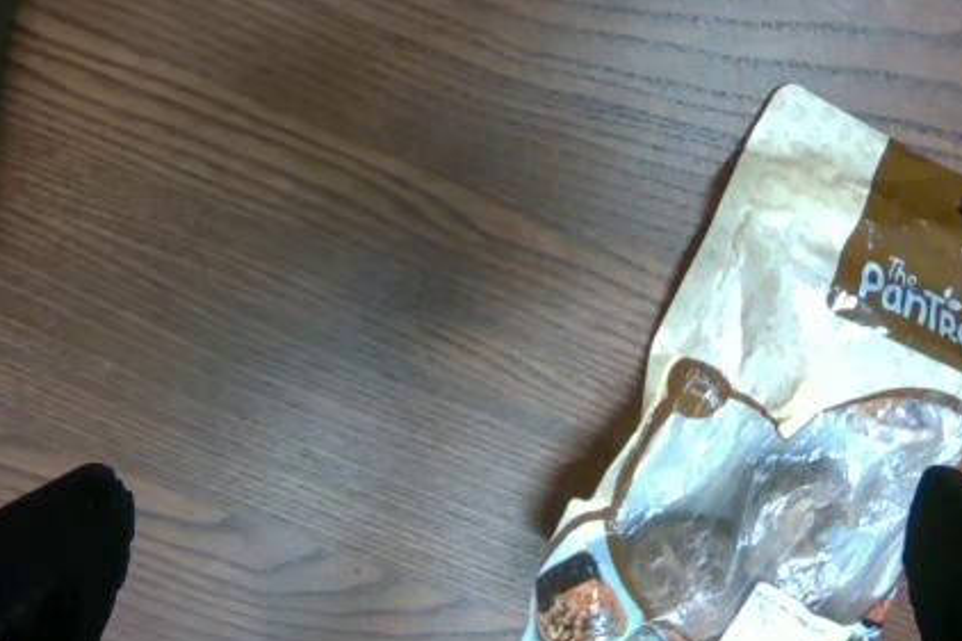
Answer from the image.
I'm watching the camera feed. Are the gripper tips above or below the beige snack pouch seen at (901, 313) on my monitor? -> below
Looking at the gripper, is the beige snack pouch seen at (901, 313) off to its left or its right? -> right
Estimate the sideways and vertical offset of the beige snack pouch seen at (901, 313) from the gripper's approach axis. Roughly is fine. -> 13 cm right, 5 cm down
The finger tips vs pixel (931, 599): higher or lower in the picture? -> higher
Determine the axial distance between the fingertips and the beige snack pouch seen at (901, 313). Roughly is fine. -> 14 cm
